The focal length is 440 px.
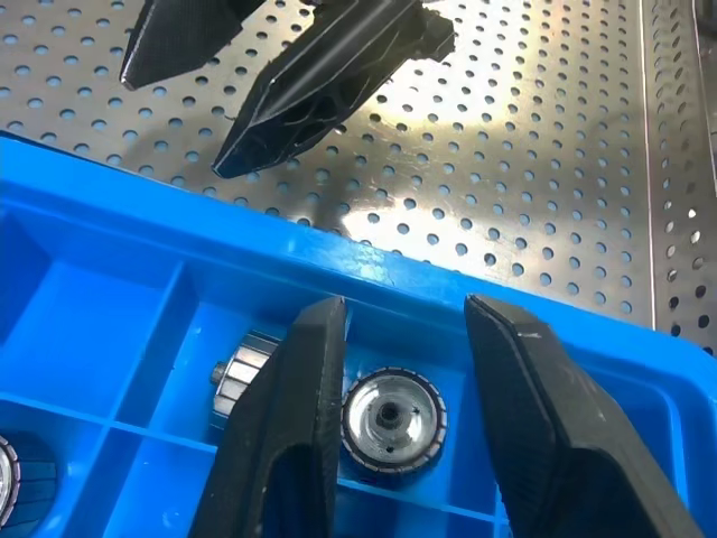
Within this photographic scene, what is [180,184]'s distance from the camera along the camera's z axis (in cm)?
20.1

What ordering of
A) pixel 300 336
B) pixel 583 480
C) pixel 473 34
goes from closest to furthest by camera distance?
pixel 583 480, pixel 300 336, pixel 473 34

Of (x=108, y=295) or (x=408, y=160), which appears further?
(x=408, y=160)

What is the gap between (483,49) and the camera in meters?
0.279

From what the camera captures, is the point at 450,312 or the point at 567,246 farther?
the point at 567,246

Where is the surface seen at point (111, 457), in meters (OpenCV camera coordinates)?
(-0.073, 0.055, 0.128)

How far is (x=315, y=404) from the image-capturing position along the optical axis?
0.066m

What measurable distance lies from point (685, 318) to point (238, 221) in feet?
0.705

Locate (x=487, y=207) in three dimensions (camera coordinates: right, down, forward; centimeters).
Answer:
(6.5, -3.2, 22.4)

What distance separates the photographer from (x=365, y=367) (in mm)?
167

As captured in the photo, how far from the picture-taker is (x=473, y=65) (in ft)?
0.887

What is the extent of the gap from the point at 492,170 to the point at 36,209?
0.657ft

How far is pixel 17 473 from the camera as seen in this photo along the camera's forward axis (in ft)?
0.393

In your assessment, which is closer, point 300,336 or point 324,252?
point 300,336

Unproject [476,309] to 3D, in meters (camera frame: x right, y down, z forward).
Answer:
(0.024, 0.008, 0.092)

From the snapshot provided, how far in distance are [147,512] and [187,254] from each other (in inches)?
3.29

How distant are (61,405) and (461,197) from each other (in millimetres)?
188

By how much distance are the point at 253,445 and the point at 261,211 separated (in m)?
0.150

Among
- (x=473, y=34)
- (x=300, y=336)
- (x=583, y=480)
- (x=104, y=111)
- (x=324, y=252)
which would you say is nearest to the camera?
(x=583, y=480)

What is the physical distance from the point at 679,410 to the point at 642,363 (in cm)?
2.1

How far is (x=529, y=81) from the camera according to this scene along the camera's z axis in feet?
0.906

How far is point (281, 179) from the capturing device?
0.689 ft

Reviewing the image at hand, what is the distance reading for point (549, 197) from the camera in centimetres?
23.7
